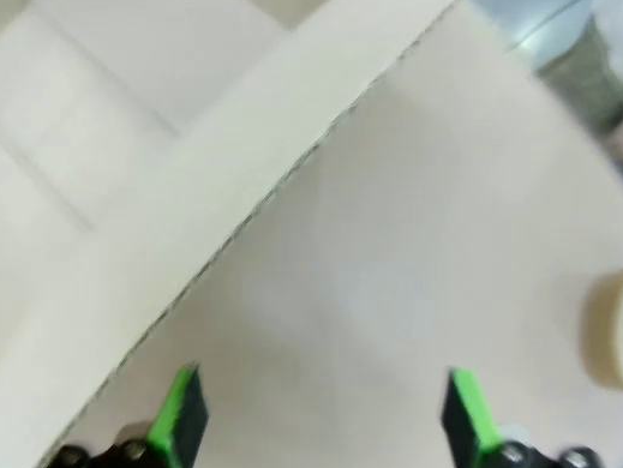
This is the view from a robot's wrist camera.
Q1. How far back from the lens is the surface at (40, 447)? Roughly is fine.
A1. 6 in

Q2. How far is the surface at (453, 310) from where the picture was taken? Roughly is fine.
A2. 12 in

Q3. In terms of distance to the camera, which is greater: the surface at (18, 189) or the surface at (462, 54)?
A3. the surface at (462, 54)

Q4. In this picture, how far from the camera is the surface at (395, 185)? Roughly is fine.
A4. 12 in

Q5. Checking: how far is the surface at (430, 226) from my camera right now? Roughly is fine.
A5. 13 in

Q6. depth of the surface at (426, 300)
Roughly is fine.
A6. 12 in

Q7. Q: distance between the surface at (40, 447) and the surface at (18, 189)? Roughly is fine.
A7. 8 in

